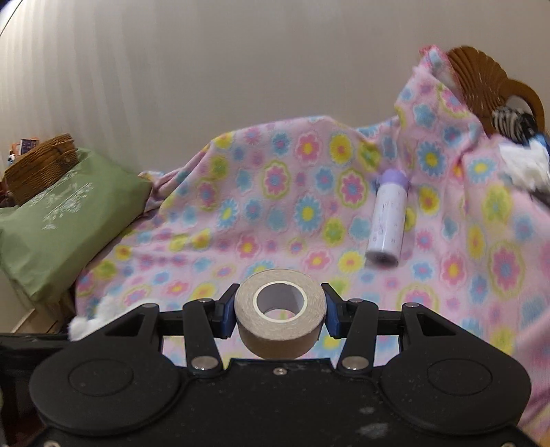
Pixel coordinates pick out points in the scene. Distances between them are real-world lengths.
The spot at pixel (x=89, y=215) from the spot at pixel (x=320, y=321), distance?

~630mm.

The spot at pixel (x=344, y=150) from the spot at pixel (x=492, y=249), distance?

~347mm.

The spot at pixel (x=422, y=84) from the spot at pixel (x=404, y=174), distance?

~193mm.

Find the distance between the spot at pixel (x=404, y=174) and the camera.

~487mm.

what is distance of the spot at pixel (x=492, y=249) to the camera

~249mm.

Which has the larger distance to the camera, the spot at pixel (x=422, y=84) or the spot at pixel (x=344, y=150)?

The spot at pixel (x=344, y=150).

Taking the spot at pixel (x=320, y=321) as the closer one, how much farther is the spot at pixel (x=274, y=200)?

~446mm.

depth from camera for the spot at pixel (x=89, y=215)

~501mm.

